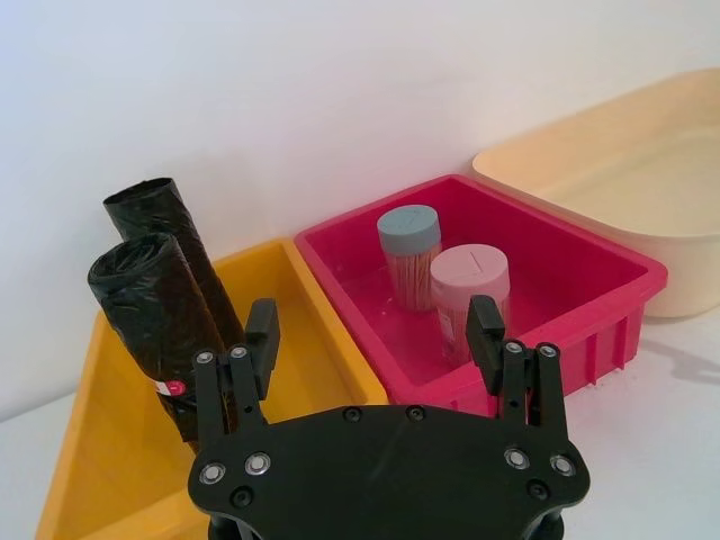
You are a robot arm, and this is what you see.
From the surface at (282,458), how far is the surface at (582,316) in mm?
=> About 204 mm
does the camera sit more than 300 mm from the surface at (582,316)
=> No
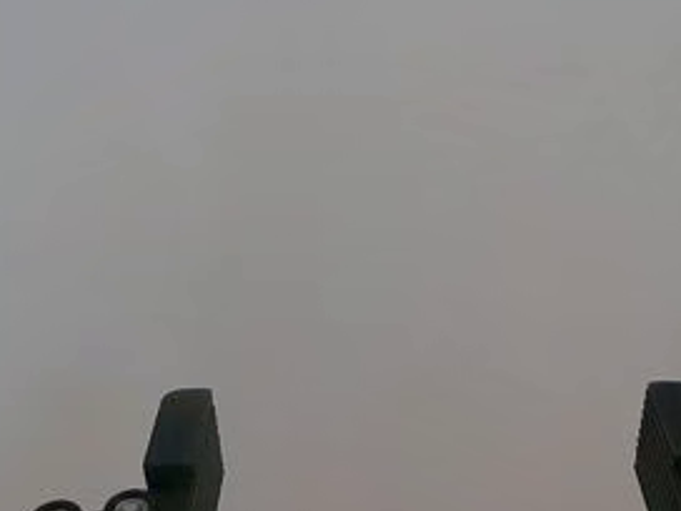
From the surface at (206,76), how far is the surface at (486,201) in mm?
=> About 133 mm
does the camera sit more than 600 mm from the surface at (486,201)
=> No
